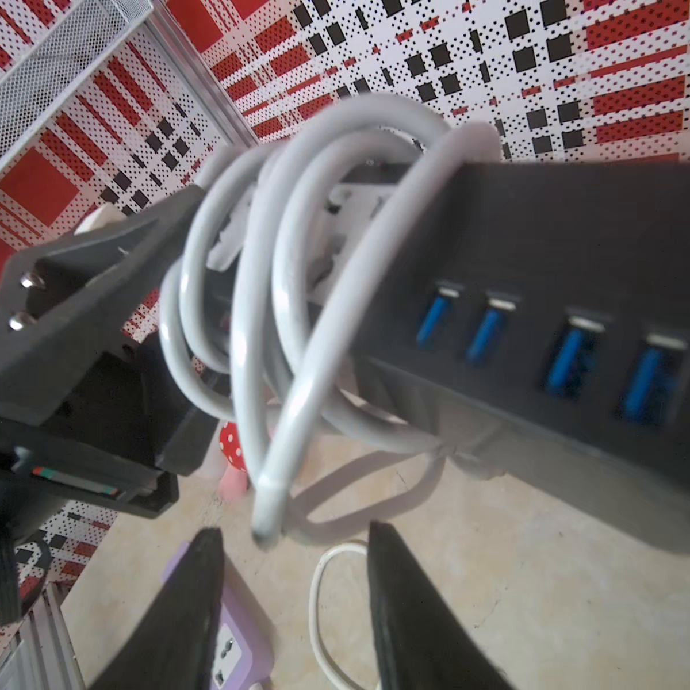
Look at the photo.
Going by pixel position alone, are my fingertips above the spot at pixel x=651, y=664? yes
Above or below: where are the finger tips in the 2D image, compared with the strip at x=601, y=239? below
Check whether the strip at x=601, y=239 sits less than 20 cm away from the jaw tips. yes
